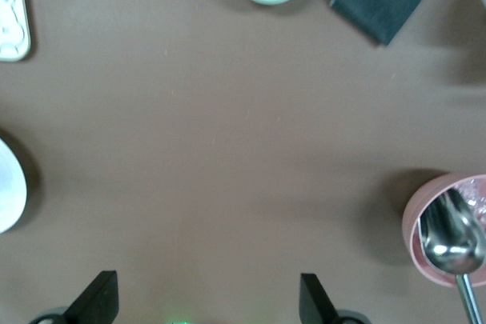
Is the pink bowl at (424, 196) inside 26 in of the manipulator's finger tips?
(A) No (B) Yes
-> B
